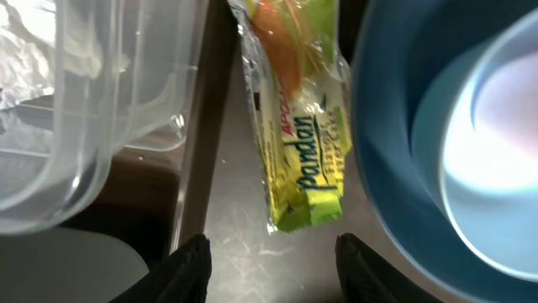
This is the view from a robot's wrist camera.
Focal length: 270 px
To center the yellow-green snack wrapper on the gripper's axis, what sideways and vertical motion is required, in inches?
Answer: right by 0.5, up by 2.0
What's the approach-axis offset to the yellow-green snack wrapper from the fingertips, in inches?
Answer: 2.8
